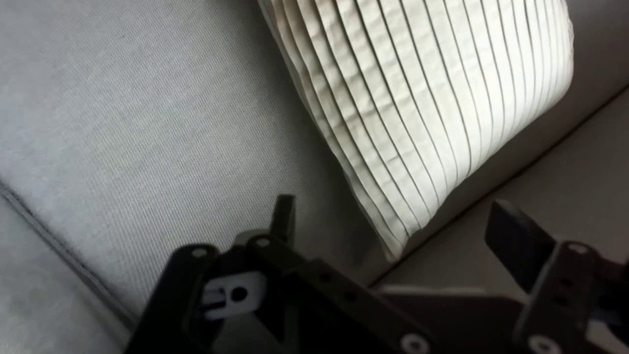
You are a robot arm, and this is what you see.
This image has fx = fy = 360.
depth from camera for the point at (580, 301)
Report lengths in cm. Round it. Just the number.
9
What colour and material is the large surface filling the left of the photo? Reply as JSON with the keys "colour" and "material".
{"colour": "grey", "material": "fabric"}
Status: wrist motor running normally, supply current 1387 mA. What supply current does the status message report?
The reported supply current is 1387 mA.
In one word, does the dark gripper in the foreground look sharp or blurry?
Blurry
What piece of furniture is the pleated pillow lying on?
A couch
